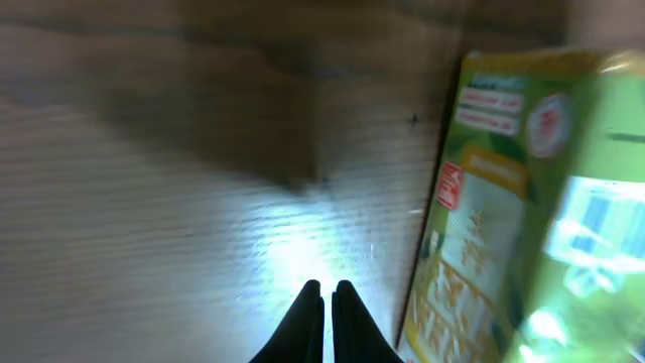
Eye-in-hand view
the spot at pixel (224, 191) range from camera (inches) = 4.5
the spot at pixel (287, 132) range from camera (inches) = 4.3
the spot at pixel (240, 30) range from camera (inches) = 3.8
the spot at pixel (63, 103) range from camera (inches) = 3.9
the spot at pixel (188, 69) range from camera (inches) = 3.9
